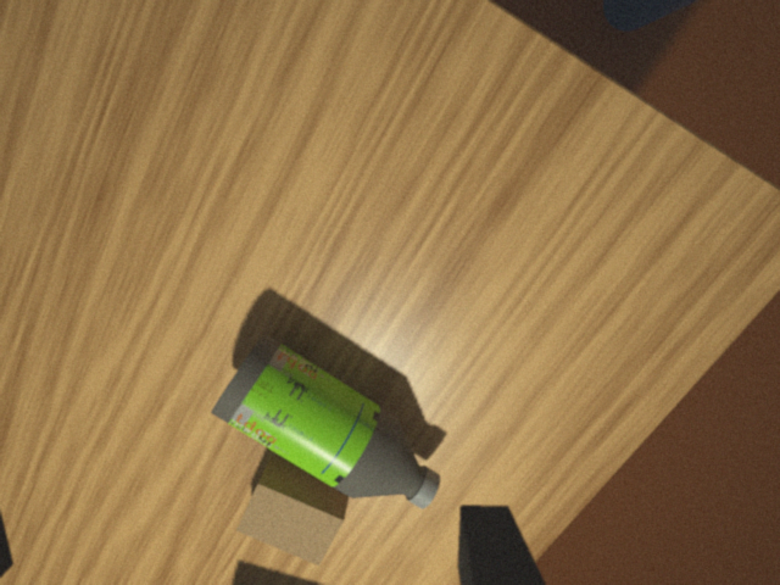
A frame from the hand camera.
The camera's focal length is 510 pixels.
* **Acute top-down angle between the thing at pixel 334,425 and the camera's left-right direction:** 34°
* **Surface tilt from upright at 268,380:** 46°
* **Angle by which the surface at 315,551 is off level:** 0°
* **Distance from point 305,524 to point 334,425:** 0.116 metres
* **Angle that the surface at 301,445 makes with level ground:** 2°
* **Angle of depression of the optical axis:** 71°
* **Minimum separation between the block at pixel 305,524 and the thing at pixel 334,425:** 0.031 metres
